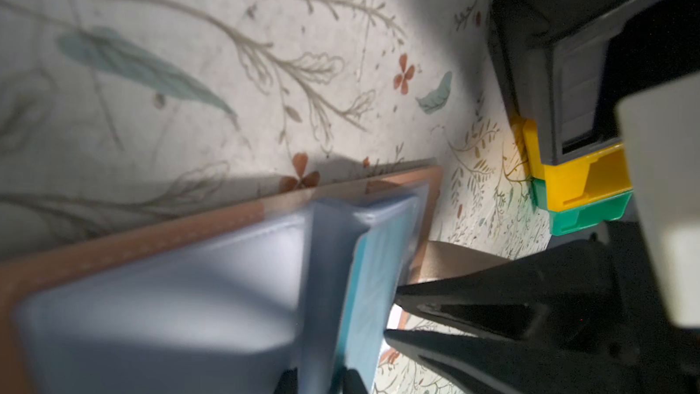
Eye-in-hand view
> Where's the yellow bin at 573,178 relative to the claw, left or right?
right
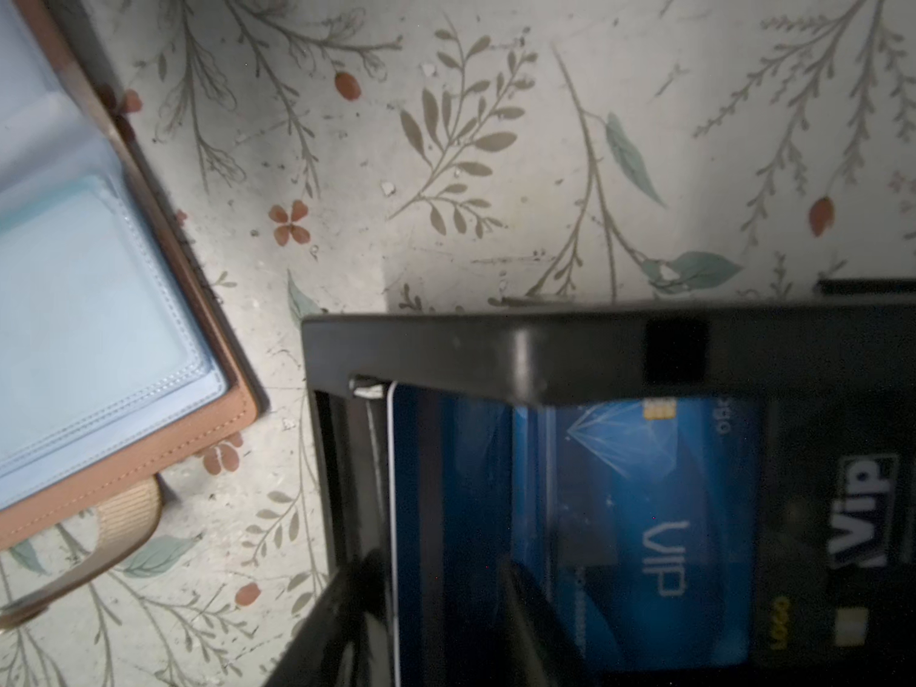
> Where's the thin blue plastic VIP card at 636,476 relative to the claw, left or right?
right
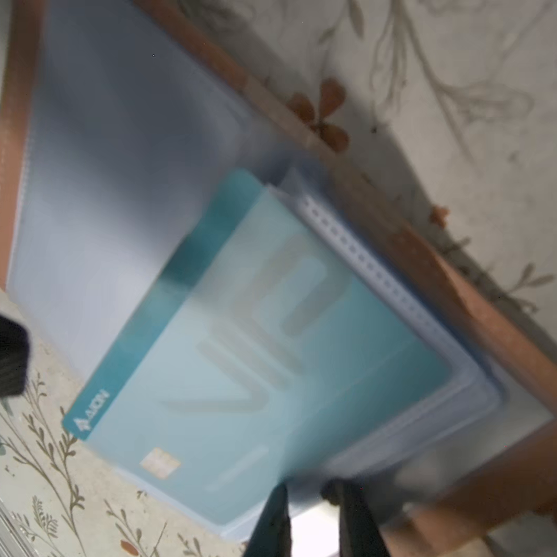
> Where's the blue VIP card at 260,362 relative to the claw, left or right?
left
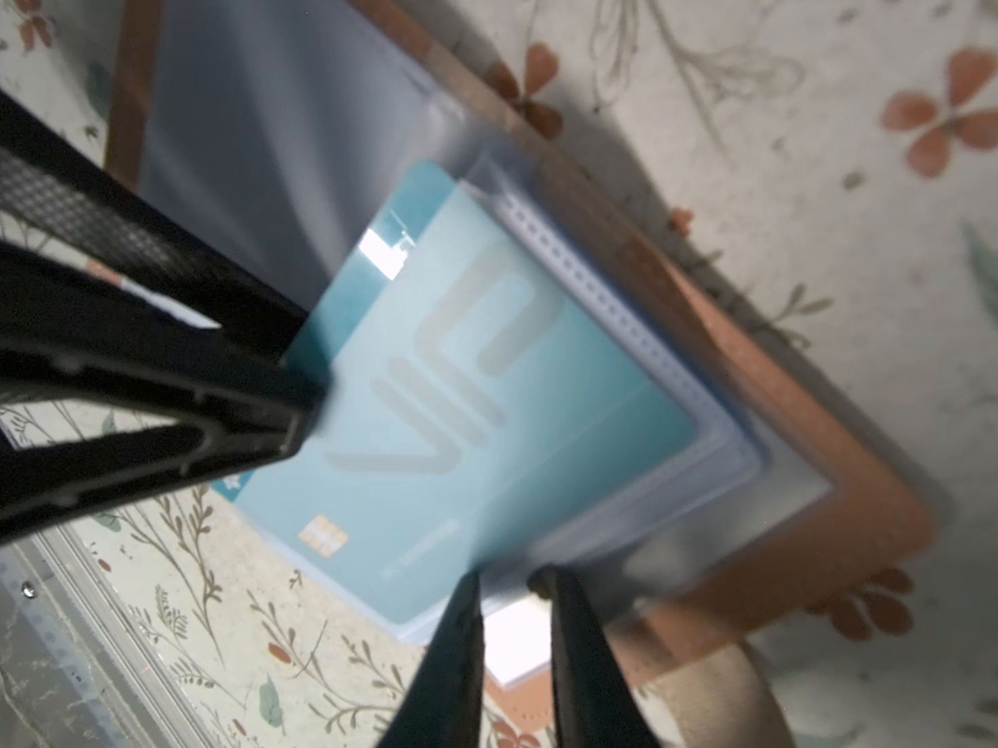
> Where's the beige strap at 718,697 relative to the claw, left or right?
right
